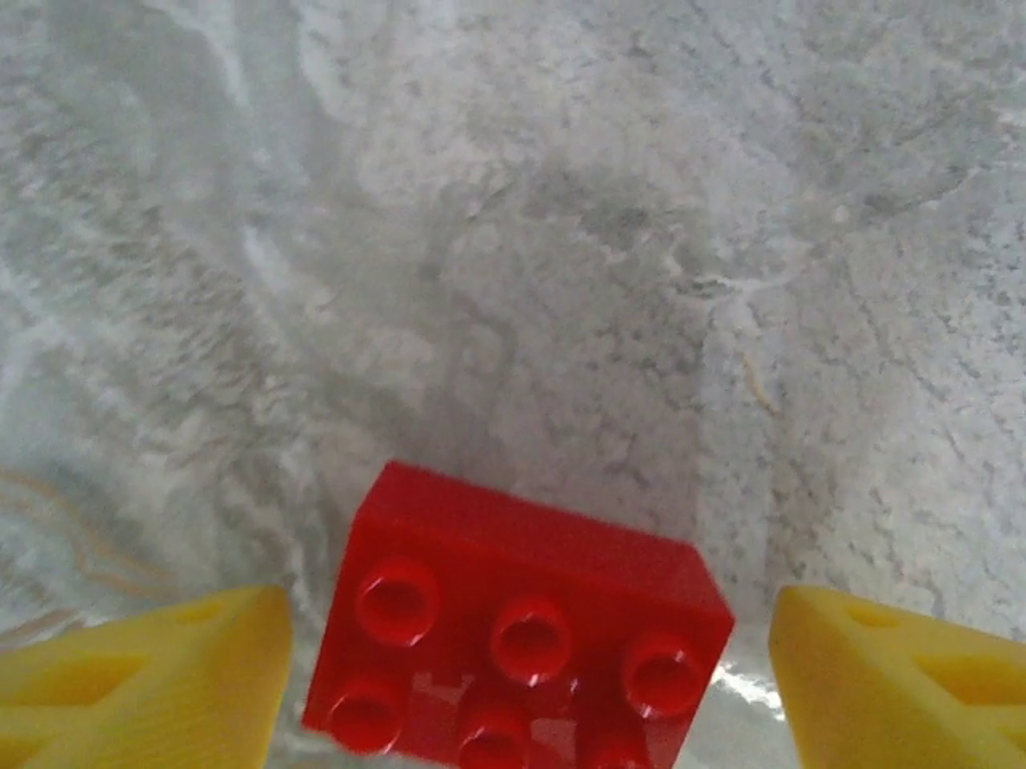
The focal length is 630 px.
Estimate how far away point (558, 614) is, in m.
0.073
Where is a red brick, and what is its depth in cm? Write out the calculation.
Position in the image: (513, 633)
Opposite edges: (335, 596), (701, 697)
Size in pixels = √((701 - 335)² + (697 - 596)²) = 380 px
True size ≈ 4.6 cm
Distance from the camera = focal length · true size / size in pixels = 630 · 4.6 / 380 = 7.6 cm
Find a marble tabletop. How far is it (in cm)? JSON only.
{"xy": [643, 242], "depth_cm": 8.5}
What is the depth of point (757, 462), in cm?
9.2
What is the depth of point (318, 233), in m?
0.085
